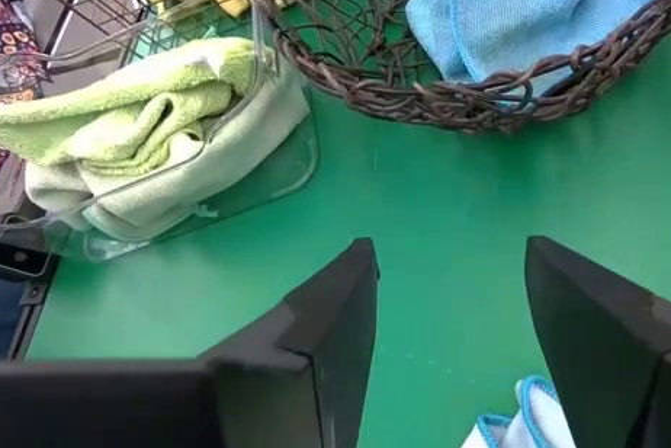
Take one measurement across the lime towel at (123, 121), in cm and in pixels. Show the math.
True size: about 18.0 cm
Edges: (20, 155), (253, 79)
Apparent size = sqrt((253 - 20)^2 + (155 - 79)^2) = 245 px
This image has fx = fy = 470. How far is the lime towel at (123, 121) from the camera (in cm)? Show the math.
Depth = focal length * true size / apparent size = 470 * 18.0 / 245 = 34.5 cm
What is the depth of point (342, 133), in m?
0.387
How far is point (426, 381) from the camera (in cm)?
27.6
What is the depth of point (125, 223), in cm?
35.8
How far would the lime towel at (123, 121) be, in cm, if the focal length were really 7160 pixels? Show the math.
Depth = focal length * true size / apparent size = 7160 * 18.0 / 245 = 526.0 cm
